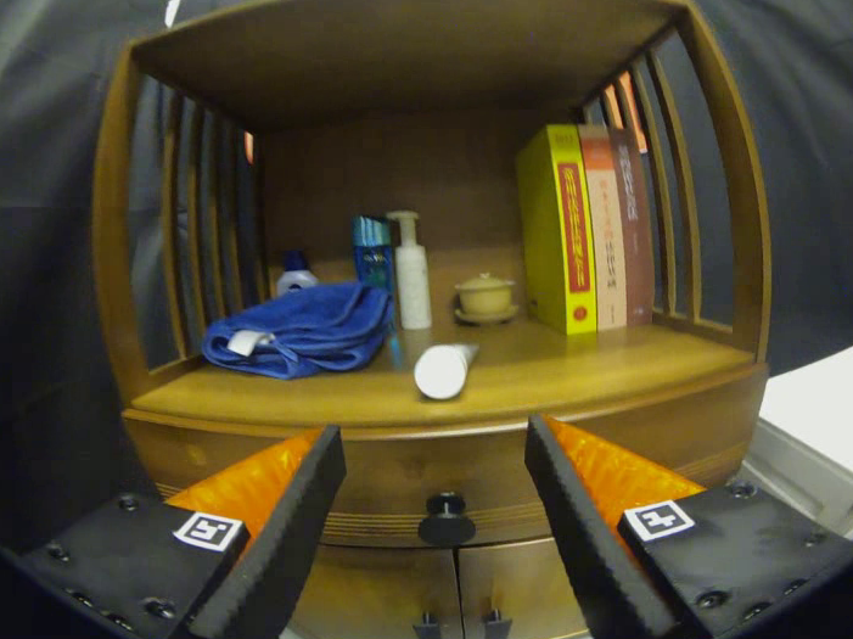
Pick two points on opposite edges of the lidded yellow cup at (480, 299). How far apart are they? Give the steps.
Physical size ≈ 8.2 cm
Opposite edges: (454, 299), (514, 299)
Apparent size = 514 − 454 = 60 px
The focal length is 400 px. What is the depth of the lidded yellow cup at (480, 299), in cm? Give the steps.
Distance from the camera = focal length × physical size ÷ apparent size = 400 × 8.2 ÷ 60 = 54.7 cm
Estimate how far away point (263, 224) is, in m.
0.606
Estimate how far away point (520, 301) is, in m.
0.599
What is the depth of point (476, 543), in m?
0.238
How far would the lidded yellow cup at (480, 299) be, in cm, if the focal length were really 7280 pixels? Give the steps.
Distance from the camera = focal length × physical size ÷ apparent size = 7280 × 8.2 ÷ 60 = 994.9 cm
